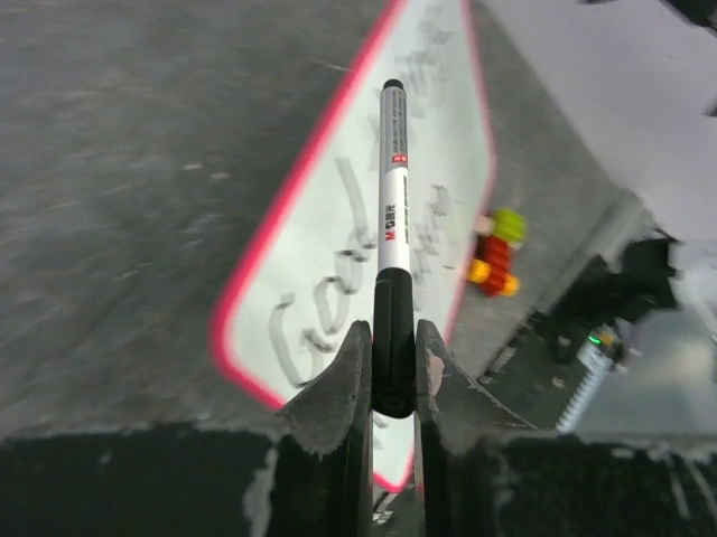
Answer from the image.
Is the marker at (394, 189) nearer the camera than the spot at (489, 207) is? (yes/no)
Yes.

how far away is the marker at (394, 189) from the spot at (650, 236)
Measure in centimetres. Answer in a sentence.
distance from the spot at (650, 236) to the marker at (394, 189) is roughly 80.6 cm

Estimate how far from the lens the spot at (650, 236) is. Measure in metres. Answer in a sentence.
The camera sees the spot at (650, 236) at a depth of 0.800 m.

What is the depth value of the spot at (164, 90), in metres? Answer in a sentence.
Relative to the camera, the spot at (164, 90) sits at a depth of 0.480 m.

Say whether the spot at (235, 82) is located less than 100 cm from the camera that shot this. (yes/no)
Yes.

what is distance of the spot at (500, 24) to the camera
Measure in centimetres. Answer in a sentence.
The estimated depth of the spot at (500, 24) from the camera is 79.4 cm.

